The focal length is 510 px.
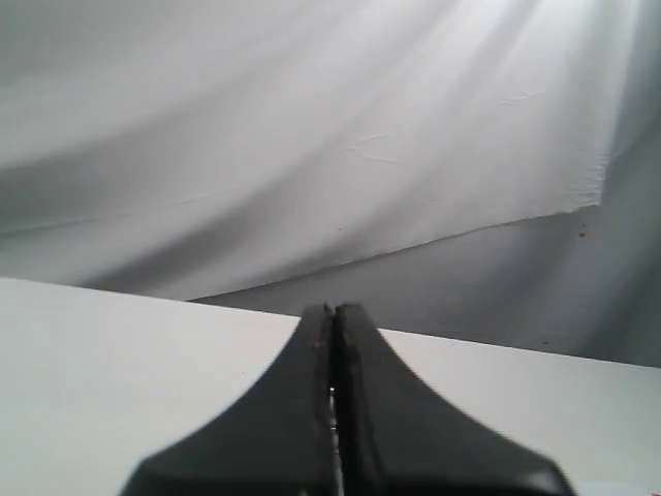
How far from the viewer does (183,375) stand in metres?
0.53

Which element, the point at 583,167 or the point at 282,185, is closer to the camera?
the point at 282,185

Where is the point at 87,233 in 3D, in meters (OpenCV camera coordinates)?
(-0.385, 0.013, 0.819)

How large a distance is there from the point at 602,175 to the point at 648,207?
0.12 metres

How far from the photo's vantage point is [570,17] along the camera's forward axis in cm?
93.0

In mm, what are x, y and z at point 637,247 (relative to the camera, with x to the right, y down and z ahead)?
(635, 47, 1055)

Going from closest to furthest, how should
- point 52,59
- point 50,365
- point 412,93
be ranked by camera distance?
1. point 50,365
2. point 52,59
3. point 412,93

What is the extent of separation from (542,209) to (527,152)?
0.12 meters

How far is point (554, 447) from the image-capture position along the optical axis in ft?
1.74

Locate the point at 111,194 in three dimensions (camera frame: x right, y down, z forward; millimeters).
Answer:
(-346, -48, 814)

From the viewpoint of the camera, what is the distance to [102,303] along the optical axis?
0.64 meters

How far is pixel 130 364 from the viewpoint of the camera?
52.9 cm

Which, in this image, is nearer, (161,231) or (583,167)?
(161,231)

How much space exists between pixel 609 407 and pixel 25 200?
2.860ft

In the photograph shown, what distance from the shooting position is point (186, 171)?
83.1cm

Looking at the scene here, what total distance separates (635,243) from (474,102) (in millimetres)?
463

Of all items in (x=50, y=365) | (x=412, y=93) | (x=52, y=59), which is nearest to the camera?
(x=50, y=365)

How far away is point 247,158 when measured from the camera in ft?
2.78

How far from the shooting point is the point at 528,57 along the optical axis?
0.93 m

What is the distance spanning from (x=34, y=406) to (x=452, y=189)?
745mm

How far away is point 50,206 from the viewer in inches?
31.58

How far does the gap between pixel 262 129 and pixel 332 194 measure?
0.17m

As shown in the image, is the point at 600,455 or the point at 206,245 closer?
the point at 600,455
